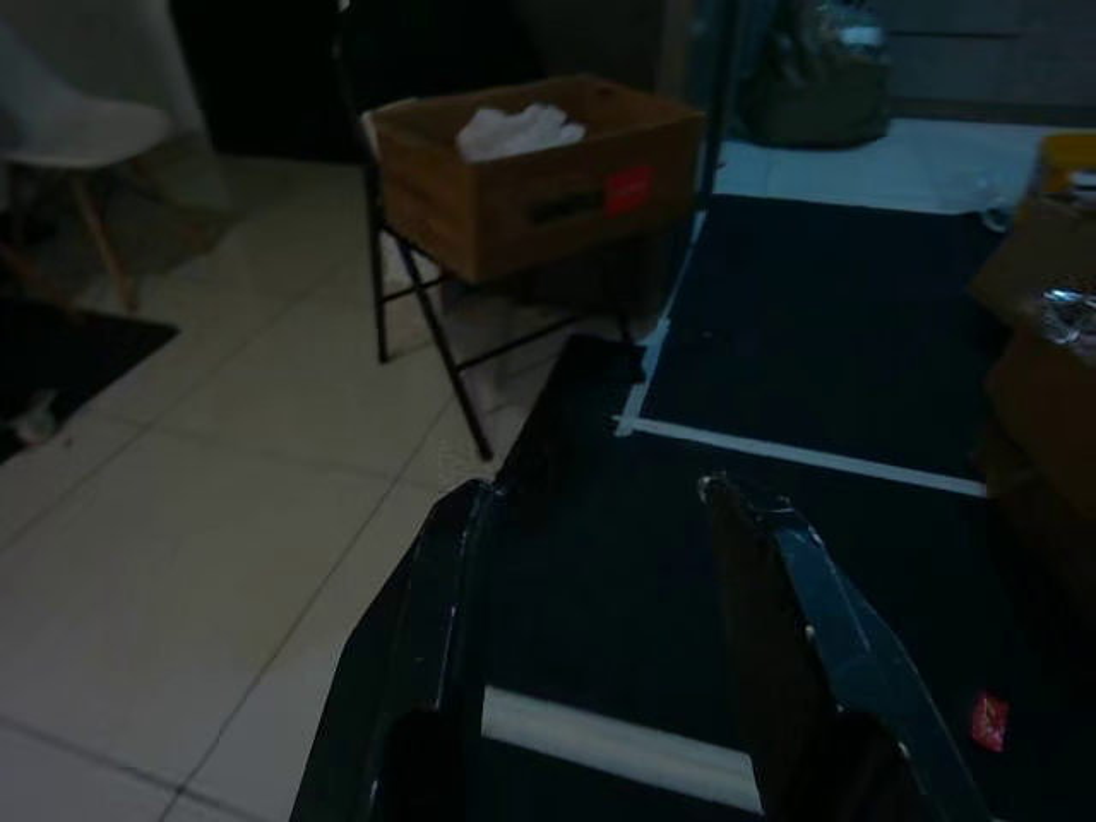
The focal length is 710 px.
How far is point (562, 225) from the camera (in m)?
1.032
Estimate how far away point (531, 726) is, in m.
0.886
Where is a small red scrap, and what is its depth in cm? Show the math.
Position in the image: (987, 721)
Endpoints: (989, 694), (989, 750)
Size in pixels = 750 - 694 = 56 px
Actual size ≈ 6.9 cm
Depth = focal length × actual size / size in pixels = 710 × 6.9 / 56 = 87.5 cm
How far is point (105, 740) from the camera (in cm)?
94.9
